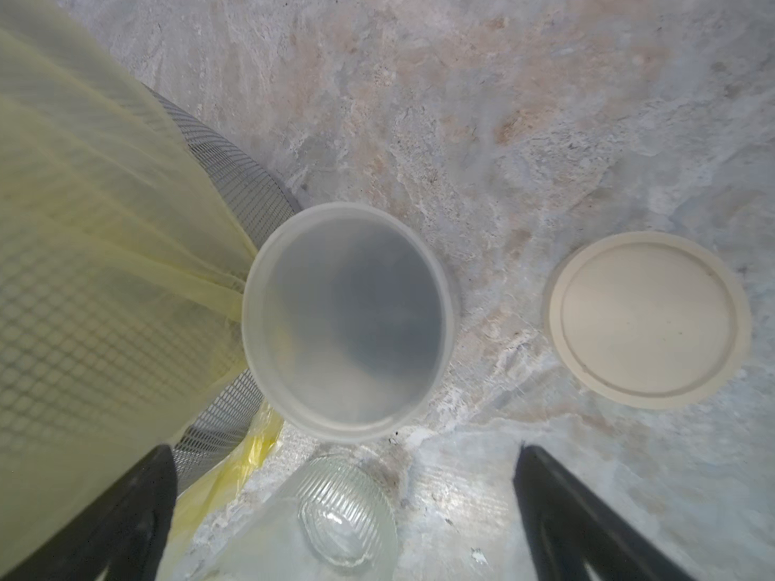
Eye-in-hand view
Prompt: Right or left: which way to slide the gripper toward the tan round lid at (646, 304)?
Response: Right

